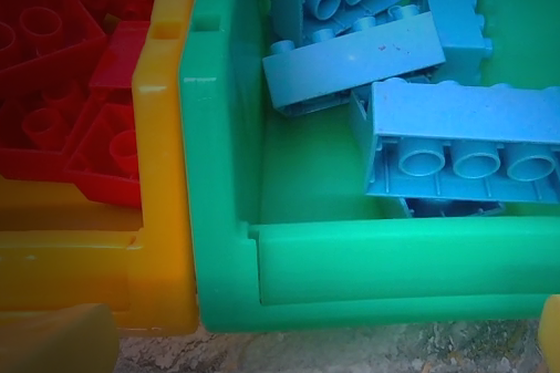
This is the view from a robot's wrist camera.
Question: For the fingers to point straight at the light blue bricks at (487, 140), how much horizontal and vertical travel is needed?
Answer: 4.3 centimetres to the right and 2.7 centimetres up should do it.

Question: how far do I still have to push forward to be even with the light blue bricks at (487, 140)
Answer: 3.7 centimetres from the fingertips.

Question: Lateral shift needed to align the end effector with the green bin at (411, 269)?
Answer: Around 2.1 centimetres to the right.

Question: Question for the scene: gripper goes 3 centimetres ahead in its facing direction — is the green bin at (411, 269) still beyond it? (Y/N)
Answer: N

